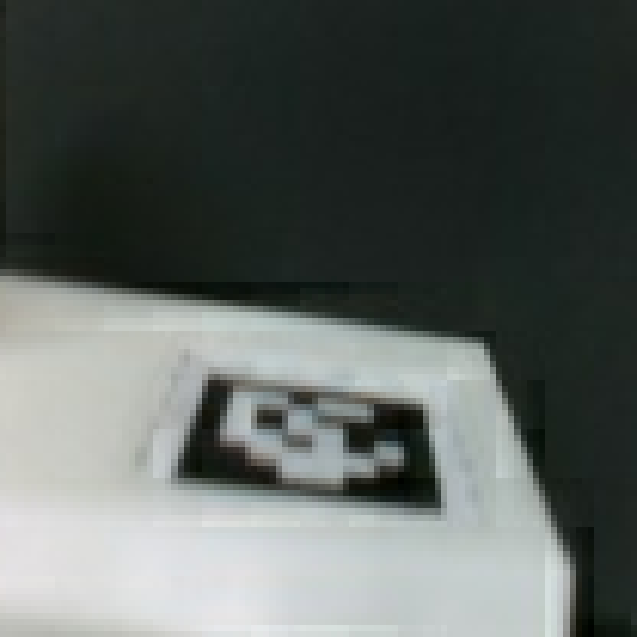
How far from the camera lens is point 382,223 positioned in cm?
10.5

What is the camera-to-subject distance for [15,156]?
0.109 m

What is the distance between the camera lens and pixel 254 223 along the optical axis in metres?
0.107

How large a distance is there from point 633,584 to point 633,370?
14 millimetres

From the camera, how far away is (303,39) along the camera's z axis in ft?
0.340

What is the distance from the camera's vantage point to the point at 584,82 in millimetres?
101

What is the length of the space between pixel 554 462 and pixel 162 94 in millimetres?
48

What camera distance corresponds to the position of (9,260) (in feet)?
0.362

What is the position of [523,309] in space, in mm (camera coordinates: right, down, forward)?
(22, 0, 104)

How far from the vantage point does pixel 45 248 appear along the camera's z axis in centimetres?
11.0

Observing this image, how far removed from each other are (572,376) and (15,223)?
0.062m

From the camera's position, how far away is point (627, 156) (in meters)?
0.101

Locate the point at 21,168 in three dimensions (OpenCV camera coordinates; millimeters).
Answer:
(-32, -9, 109)

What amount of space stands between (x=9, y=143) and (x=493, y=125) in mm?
53

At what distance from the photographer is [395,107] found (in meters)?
0.103

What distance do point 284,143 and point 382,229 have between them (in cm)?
1.2

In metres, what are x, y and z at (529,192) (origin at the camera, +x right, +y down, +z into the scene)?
(0.023, -0.008, 0.103)
